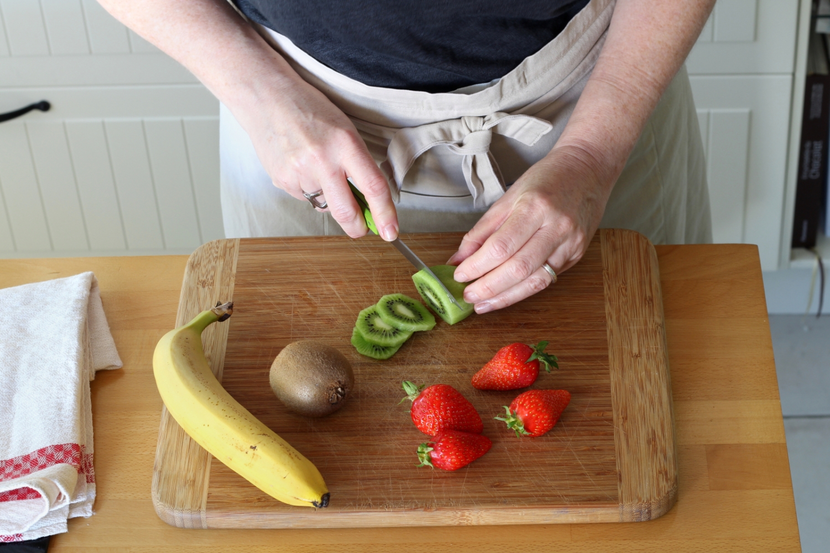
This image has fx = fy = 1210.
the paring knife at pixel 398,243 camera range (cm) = 95.1
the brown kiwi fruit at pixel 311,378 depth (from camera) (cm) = 84.8
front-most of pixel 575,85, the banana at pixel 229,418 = banana at pixel 229,418
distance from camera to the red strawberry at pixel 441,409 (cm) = 84.3
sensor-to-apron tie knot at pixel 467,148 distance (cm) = 97.2
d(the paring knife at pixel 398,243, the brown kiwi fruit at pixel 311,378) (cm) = 15.3
